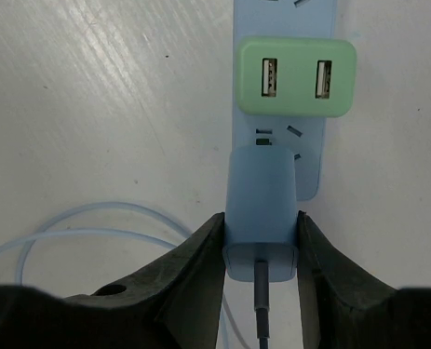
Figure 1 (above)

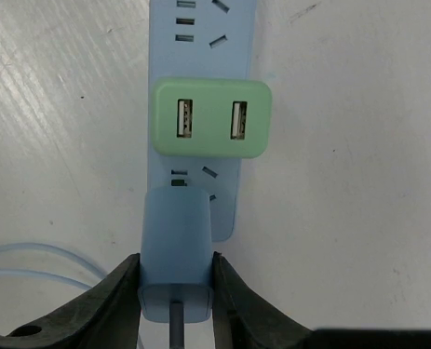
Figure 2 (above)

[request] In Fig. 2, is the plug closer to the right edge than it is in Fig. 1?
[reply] no
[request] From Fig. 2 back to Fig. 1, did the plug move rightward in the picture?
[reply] yes
